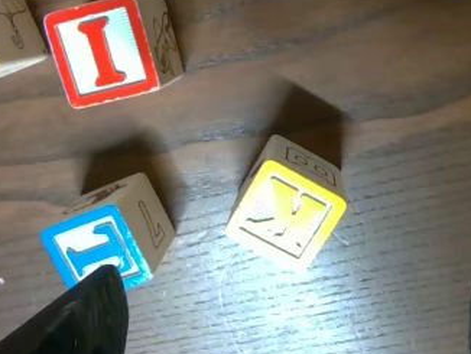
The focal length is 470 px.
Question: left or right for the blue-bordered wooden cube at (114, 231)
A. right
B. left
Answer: B

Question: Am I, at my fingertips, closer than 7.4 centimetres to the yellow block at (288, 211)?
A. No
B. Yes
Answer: B

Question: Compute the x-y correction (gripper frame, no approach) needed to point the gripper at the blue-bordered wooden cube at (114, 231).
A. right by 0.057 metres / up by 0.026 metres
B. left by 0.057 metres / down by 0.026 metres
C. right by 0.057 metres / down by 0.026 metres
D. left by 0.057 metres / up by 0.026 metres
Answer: B

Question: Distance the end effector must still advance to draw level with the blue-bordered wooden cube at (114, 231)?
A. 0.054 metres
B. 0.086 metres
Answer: A

